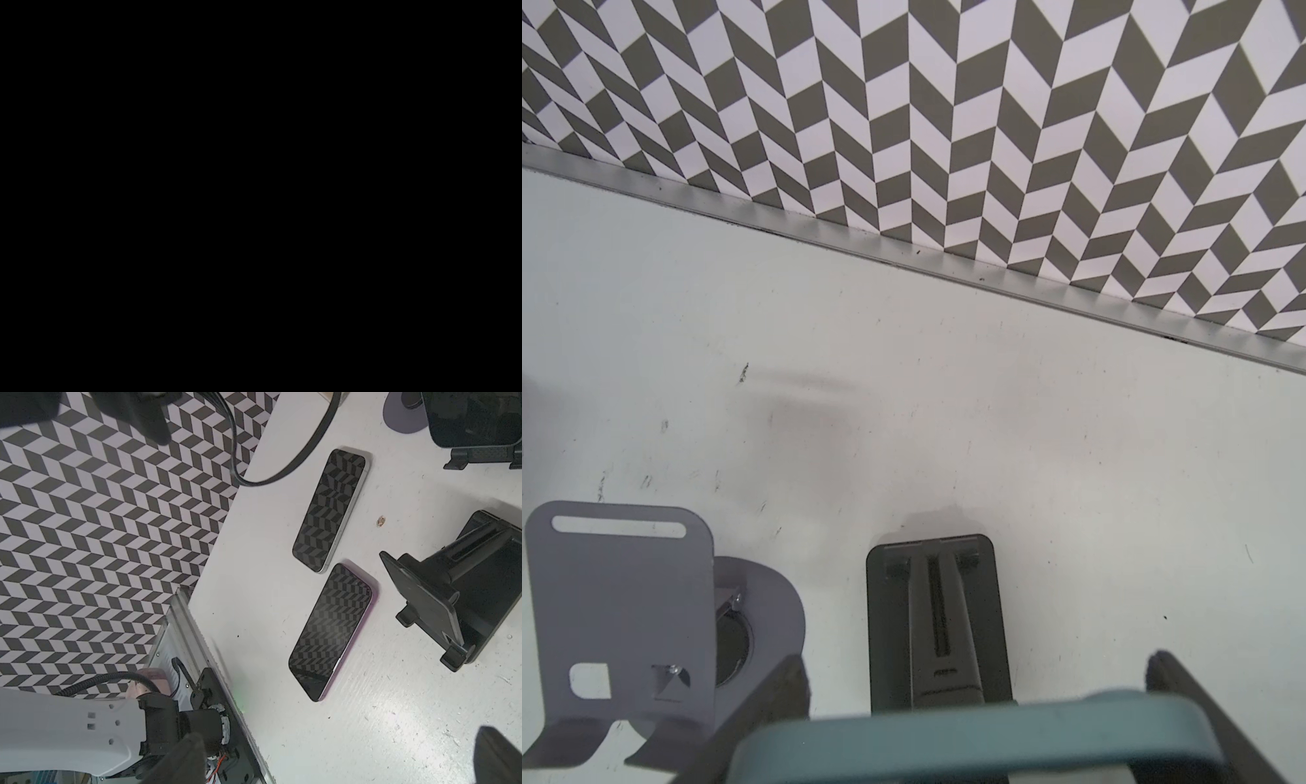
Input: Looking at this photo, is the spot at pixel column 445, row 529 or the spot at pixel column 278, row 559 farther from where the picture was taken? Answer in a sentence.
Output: Of the spot at pixel column 445, row 529 and the spot at pixel column 278, row 559, the more remote from the camera is the spot at pixel column 278, row 559.
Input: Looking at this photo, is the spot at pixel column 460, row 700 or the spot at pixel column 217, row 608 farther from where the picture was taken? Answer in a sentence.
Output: Of the spot at pixel column 460, row 700 and the spot at pixel column 217, row 608, the more remote from the camera is the spot at pixel column 217, row 608.
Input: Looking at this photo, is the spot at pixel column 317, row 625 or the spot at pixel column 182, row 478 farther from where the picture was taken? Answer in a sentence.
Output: Of the spot at pixel column 317, row 625 and the spot at pixel column 182, row 478, the more remote from the camera is the spot at pixel column 182, row 478.
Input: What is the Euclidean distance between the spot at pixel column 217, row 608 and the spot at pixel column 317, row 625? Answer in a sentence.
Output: The distance separating the spot at pixel column 217, row 608 and the spot at pixel column 317, row 625 is roughly 9.5 inches.
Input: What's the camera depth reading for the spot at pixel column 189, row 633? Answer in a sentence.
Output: From the viewpoint of this photo, the spot at pixel column 189, row 633 is 25.5 inches away.
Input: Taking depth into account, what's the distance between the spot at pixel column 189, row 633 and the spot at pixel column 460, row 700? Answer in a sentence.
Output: The real-world distance between the spot at pixel column 189, row 633 and the spot at pixel column 460, row 700 is approximately 19.4 inches.
